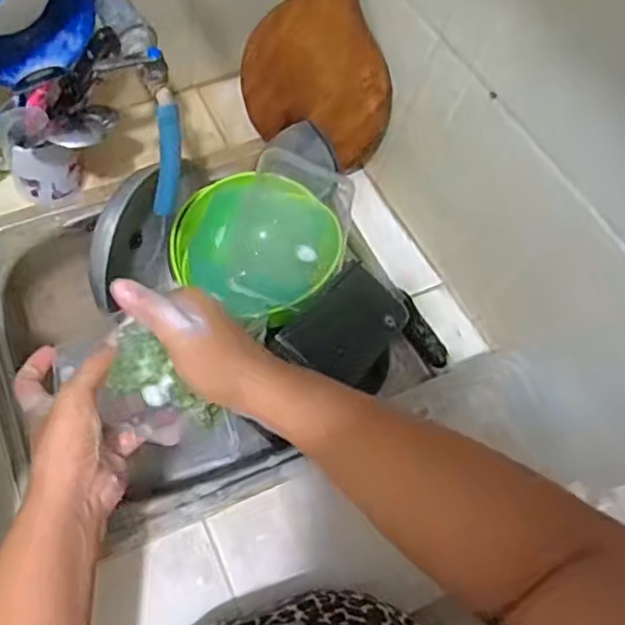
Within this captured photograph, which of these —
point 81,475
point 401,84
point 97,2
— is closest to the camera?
point 81,475

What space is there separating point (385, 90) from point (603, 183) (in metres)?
0.255

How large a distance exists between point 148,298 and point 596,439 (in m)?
0.432

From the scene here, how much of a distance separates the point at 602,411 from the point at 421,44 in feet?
1.195

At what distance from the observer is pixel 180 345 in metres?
0.375

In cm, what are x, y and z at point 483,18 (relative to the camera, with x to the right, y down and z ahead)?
(13.4, -23.7, 50.9)

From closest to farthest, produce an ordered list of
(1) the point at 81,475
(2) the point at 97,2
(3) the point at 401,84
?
(1) the point at 81,475
(2) the point at 97,2
(3) the point at 401,84

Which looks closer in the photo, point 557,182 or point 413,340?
point 557,182

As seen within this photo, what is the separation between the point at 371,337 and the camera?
54.4cm

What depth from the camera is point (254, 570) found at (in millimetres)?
560

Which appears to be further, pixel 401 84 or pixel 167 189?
pixel 401 84

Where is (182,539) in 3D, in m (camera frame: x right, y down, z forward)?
(-0.119, 0.203, 0.551)

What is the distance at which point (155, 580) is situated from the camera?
0.530 meters

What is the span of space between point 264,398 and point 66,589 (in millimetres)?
159

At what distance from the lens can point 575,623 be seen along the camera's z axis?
30.5cm

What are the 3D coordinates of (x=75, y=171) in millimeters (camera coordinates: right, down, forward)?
(-271, -162, 662)

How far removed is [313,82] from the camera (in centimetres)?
66.7

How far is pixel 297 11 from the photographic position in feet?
2.078

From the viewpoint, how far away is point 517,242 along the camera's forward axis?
58.1 centimetres

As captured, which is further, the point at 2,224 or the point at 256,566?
the point at 2,224

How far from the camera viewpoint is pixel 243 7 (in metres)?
0.702

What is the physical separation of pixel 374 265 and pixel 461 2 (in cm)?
28.5

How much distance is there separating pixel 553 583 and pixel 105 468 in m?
0.264
